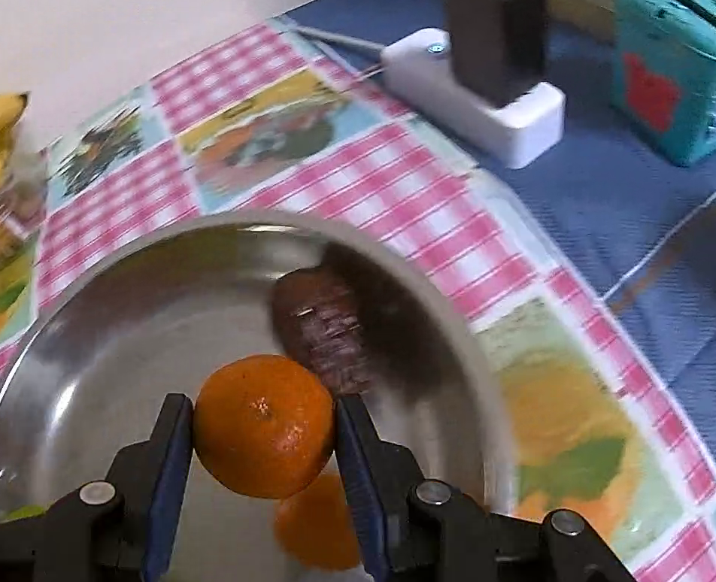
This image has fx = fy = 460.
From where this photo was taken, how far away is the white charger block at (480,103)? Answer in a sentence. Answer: The depth is 23 centimeters.
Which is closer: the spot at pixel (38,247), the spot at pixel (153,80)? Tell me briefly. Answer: The spot at pixel (38,247).
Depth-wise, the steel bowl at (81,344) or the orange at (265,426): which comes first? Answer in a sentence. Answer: The orange is closest.
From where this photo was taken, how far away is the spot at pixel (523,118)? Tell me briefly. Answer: Maybe 22 centimeters.
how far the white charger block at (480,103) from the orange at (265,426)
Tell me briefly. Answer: Approximately 20 centimeters.
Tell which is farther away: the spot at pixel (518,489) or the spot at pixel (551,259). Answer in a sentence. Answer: The spot at pixel (551,259) is the more distant one.
